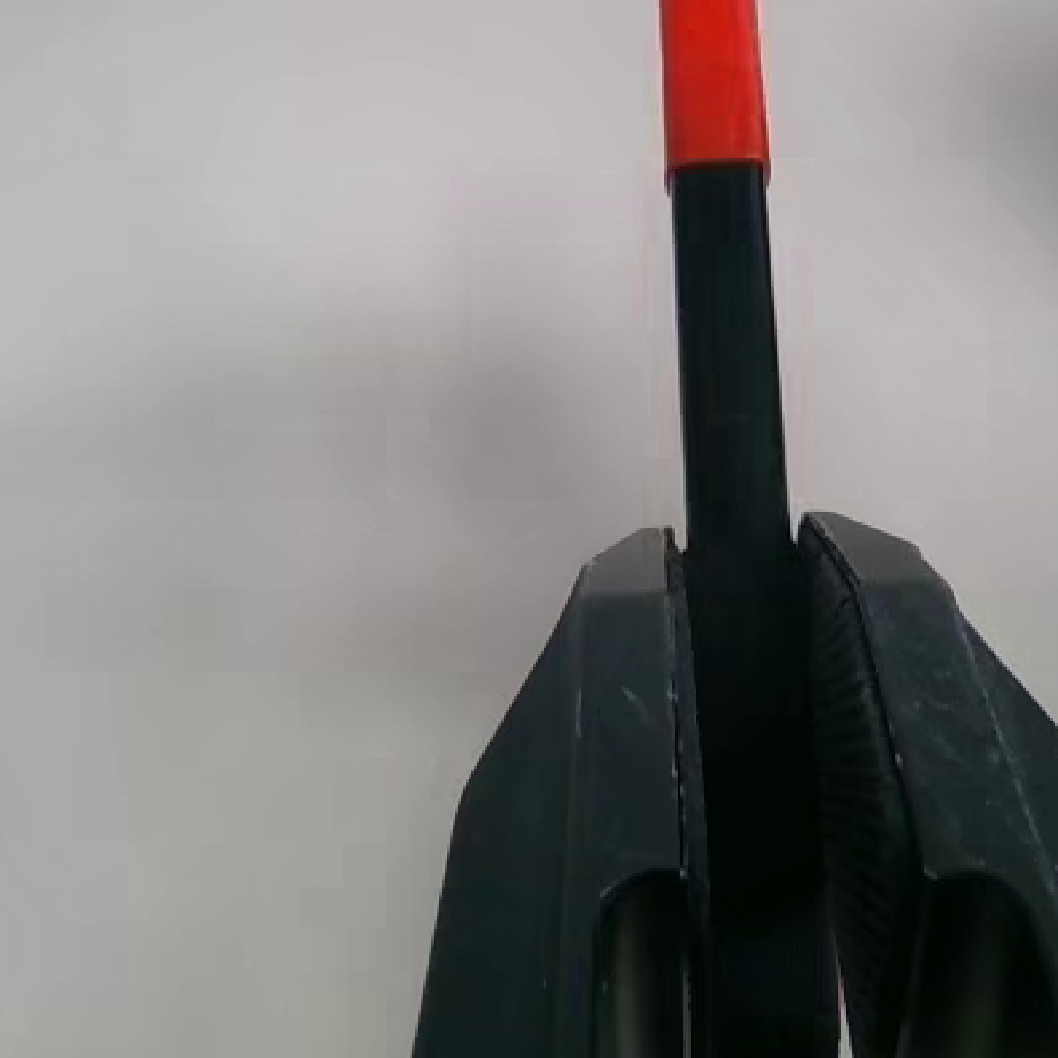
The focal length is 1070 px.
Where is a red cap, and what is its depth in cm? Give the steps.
Location: (703, 20)
Edges: (659, 23), (758, 18)
Apparent span = √((758 − 659)² + (23 − 18)²) = 99 px
Actual span ≈ 1.1 cm
Depth = focal length × actual span / apparent span = 1070 × 1.1 / 99 = 11.9 cm
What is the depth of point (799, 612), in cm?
8.9
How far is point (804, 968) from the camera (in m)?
0.081
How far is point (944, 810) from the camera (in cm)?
6.2
